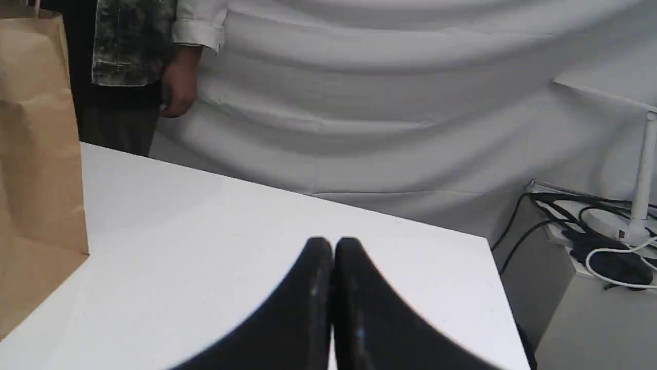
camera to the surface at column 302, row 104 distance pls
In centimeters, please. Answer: Approx. 124.3 cm.
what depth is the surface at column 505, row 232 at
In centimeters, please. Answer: Approx. 147.5 cm.
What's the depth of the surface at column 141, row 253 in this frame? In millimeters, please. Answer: Approx. 574 mm.
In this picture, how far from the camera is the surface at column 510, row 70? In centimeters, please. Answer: Approx. 122.0 cm.
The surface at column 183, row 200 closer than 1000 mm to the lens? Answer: Yes.
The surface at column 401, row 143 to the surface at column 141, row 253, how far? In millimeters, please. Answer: Approx. 886 mm.
